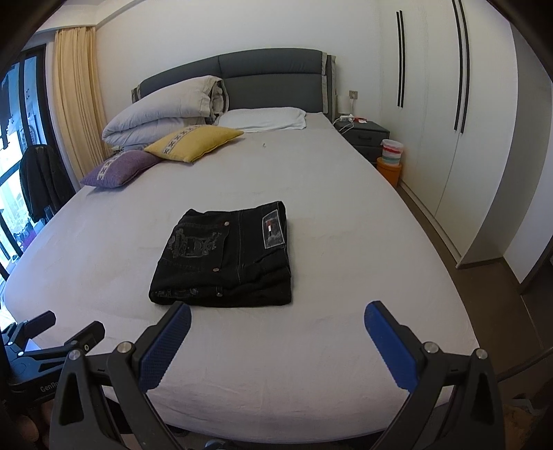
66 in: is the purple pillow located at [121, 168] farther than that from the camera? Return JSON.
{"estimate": false}

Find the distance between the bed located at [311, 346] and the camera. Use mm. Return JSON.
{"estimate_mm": 270}

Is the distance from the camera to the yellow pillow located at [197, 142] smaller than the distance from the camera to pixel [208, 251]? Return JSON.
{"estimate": false}

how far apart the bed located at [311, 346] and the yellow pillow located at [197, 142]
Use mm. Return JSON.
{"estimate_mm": 1015}

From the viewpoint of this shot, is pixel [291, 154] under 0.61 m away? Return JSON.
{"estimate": false}

